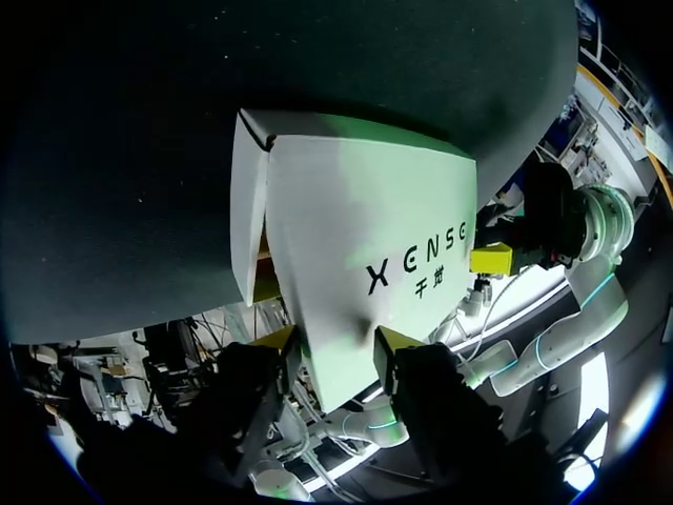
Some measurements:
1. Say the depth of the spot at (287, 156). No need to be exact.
It's 0.07 m away.
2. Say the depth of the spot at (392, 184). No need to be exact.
It's 0.10 m away.
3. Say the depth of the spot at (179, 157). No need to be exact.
It's 0.08 m away.
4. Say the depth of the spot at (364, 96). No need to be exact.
It's 0.11 m away.
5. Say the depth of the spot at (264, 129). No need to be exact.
It's 0.07 m away.
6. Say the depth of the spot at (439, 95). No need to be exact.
It's 0.13 m away.
